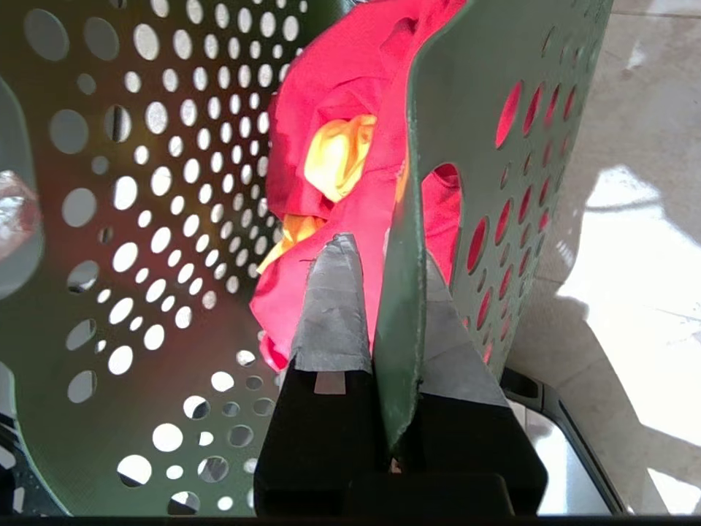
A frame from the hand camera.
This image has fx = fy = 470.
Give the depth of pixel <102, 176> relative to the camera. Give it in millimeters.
207 millimeters
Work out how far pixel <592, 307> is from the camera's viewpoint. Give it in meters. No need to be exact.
0.66 meters
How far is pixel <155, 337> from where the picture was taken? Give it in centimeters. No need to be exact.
26 centimeters
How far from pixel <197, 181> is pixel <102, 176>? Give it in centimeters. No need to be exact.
6 centimeters
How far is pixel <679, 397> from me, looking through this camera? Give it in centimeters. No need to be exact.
63 centimeters
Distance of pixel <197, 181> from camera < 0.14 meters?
no
